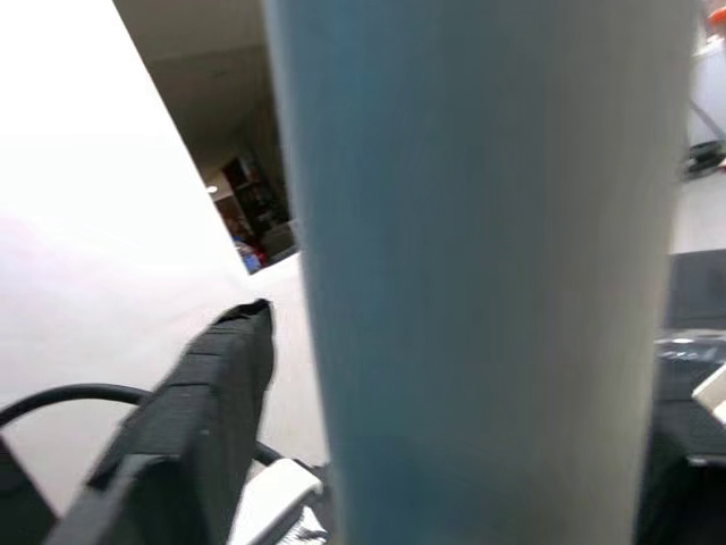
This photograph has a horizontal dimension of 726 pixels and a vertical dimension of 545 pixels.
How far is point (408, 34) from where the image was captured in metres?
0.05

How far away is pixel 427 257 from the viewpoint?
0.05 meters

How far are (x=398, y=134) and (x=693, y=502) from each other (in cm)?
6.1

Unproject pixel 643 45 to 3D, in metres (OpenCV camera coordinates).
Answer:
(0.032, -0.025, 0.052)

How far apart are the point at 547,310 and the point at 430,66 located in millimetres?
30

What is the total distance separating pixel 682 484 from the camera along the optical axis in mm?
61

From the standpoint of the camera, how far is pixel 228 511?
7.3 centimetres

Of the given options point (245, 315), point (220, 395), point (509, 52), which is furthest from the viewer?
point (245, 315)

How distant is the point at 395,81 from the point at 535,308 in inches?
1.18

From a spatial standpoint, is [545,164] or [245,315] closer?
[545,164]

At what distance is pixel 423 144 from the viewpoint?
4.8 cm

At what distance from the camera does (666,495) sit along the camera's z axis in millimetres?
62

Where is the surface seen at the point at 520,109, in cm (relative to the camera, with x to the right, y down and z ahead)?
(1.6, -1.6, 4.6)

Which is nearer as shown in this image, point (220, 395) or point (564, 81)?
point (564, 81)

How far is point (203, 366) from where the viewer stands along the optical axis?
2.95 inches

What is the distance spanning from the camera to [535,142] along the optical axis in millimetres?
47

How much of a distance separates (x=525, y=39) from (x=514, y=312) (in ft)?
0.10
